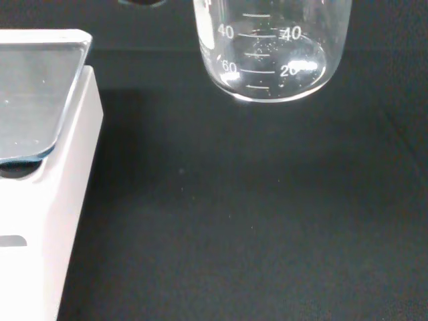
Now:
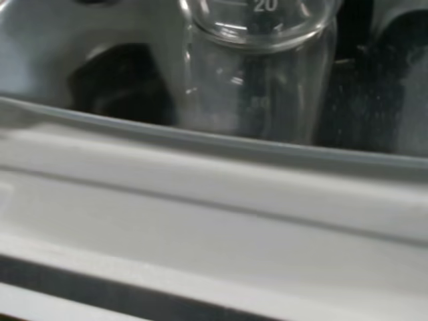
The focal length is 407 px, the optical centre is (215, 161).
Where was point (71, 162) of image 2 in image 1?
out of view
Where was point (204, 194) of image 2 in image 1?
out of view
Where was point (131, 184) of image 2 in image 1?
out of view
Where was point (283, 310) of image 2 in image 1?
out of view
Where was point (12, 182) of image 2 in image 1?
out of view
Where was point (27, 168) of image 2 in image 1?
out of view
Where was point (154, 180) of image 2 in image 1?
out of view
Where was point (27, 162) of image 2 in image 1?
out of view
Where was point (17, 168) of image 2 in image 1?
out of view
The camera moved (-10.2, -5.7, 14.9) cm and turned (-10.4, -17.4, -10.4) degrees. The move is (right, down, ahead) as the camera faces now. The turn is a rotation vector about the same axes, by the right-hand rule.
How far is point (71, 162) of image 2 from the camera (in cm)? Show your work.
Same point in image 1: out of view, so can't triangulate
Estimated depth ≈ 11.1 cm
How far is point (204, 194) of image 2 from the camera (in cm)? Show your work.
Same point in image 1: out of view, so can't triangulate
Estimated depth ≈ 10.2 cm
